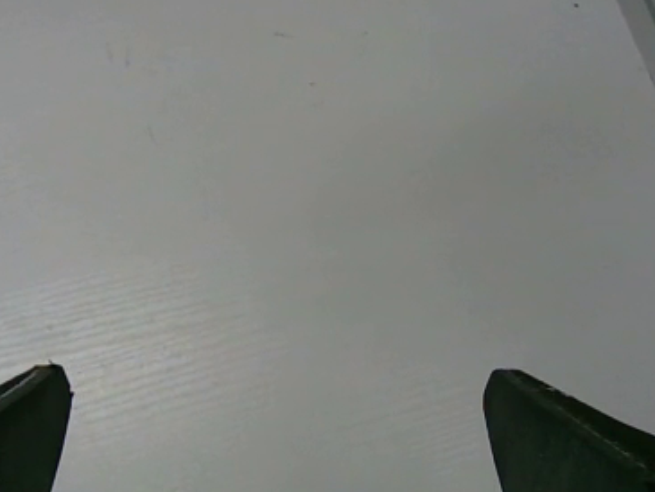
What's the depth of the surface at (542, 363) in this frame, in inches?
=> 13.1 in
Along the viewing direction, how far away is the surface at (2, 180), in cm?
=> 38.2 cm
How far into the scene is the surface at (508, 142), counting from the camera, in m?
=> 0.371 m
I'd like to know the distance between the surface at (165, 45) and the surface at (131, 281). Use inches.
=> 5.5 in
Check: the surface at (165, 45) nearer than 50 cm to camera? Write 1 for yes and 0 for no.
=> 1
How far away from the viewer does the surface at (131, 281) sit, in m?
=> 0.358 m
